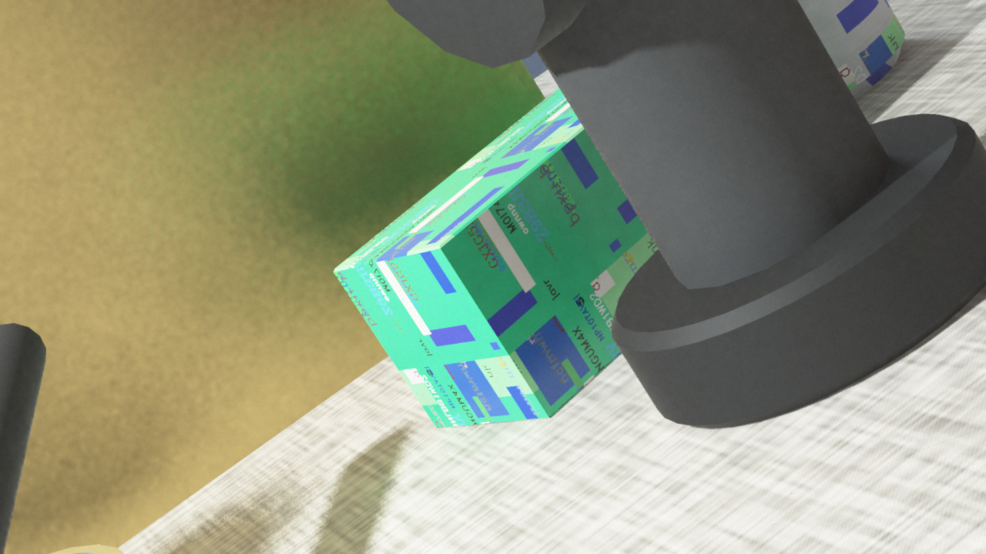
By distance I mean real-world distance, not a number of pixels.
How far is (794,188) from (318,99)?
13.03 inches

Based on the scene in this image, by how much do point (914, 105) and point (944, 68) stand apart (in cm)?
3.1

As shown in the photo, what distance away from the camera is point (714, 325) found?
632 millimetres

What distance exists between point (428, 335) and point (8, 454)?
16.8 cm

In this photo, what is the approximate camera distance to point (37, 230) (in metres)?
0.894

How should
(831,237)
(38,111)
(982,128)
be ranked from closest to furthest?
(831,237) < (982,128) < (38,111)

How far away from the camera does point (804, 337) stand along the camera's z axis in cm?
62.3

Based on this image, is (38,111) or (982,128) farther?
(38,111)

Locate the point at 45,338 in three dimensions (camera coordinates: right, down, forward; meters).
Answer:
(-0.180, 0.025, 0.899)

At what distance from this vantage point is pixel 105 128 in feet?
2.950

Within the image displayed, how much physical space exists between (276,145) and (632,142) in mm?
307

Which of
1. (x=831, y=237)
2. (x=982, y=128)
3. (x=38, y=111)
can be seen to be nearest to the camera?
(x=831, y=237)

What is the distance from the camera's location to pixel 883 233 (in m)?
0.620

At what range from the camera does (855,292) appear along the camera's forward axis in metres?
0.619

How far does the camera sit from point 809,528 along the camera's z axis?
0.562 meters

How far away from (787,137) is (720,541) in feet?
0.403

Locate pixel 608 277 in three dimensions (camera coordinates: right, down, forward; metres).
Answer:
(0.040, 0.000, 0.770)

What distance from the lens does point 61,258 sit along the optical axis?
0.898 meters

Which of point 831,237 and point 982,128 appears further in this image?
point 982,128

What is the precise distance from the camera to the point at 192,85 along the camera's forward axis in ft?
2.980

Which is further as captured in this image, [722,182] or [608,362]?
[608,362]

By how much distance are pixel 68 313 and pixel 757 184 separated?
36.4cm

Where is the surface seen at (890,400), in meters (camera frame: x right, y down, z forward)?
(0.108, 0.033, 0.604)
